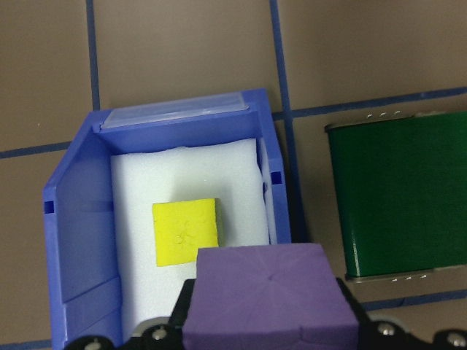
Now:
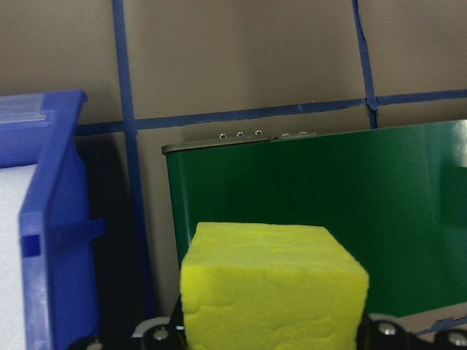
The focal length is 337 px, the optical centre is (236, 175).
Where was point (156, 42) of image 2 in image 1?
[305, 51]
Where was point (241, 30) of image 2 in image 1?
[371, 36]
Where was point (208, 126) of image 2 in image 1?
[347, 113]
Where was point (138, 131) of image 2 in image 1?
[293, 119]
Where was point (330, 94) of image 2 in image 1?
[449, 82]
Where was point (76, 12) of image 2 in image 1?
[247, 34]
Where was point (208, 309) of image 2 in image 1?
moved
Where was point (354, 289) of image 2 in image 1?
out of view
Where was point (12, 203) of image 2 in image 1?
[217, 168]
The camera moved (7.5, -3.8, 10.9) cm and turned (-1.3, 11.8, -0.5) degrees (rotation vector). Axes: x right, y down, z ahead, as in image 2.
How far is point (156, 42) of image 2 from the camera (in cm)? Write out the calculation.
In image 1: (305, 51)
Lens distortion: small
Without the rotation = (305, 51) rotated by (1.3, -11.8, 0.5) degrees = (236, 45)
Shift in x = 236 - 156 = 80 px
Pixels from centre = 236 - 236 = 0 px
Depth = (focal length * move right - pixels from centre * move ahead) / shift = (337 * 7.5 - 0 * 10.9) / 80 = (2527.5 - 0) / 80 = 2527.5 / 80 = 31.6 cm
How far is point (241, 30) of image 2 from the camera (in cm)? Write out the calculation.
In image 1: (371, 36)
Lens distortion: small
Without the rotation = (371, 36) rotated by (1.3, -11.8, 0.5) degrees = (298, 36)
Shift in x = 298 - 241 = 57 px
Pixels from centre = 298 - 236 = 62 px
Depth = (focal length * move right - pixels from centre * move ahead) / shift = (337 * 7.5 - 62 * 10.9) / 57 = (2527.5 - 675.8) / 57 = 1851.7 / 57 = 32.5 cm
